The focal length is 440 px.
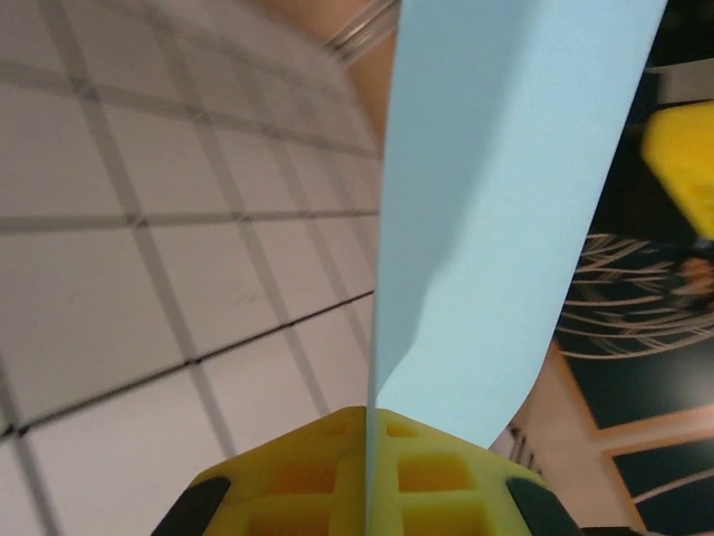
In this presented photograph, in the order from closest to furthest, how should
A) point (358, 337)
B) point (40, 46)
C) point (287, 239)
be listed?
point (40, 46) < point (287, 239) < point (358, 337)

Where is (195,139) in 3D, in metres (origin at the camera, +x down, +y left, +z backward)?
(-0.112, 0.135, -0.374)

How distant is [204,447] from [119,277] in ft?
0.376

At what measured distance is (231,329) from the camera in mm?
320

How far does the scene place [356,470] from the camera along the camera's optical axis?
66mm

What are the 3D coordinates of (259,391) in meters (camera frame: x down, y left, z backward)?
(0.087, 0.069, -0.317)

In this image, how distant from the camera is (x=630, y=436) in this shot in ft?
2.187

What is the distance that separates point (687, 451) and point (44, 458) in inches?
30.86

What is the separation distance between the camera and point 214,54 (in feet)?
1.476

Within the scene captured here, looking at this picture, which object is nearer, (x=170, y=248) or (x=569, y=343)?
(x=170, y=248)

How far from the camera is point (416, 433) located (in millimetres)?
78

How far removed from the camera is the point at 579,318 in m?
0.681

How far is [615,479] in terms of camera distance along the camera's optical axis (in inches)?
26.91

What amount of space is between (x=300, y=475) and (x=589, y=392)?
0.737 m

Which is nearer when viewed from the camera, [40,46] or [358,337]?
[40,46]

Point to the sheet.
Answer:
(492, 223)

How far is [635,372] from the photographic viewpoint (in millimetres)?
655

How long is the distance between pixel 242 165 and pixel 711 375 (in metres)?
0.682
